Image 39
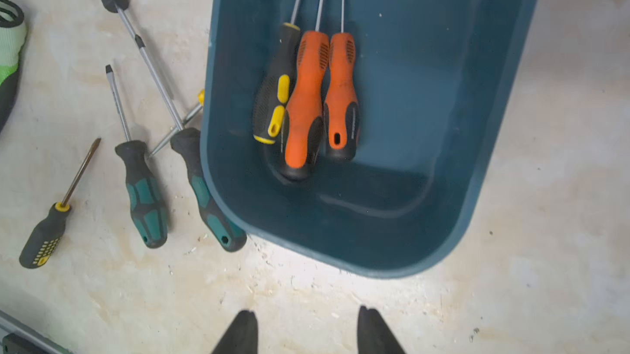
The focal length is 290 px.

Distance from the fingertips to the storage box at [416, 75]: 16 centimeters.
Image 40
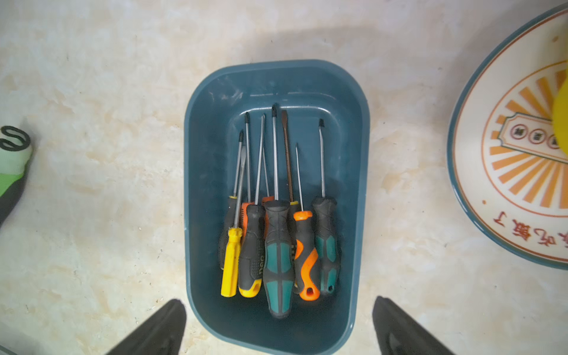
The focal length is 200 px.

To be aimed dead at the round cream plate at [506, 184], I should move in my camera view up.
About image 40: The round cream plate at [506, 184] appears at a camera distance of 18 centimeters.
